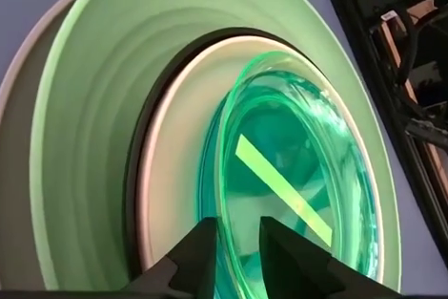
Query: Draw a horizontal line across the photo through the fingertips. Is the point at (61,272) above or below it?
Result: The point at (61,272) appears below the fingertips in the photo.
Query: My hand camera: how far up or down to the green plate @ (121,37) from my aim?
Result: Estimate: 6.6 cm up.
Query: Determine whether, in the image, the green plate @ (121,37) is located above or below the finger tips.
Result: In the image, the green plate @ (121,37) is above the finger tips.
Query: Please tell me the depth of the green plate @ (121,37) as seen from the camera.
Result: 13.2 cm.
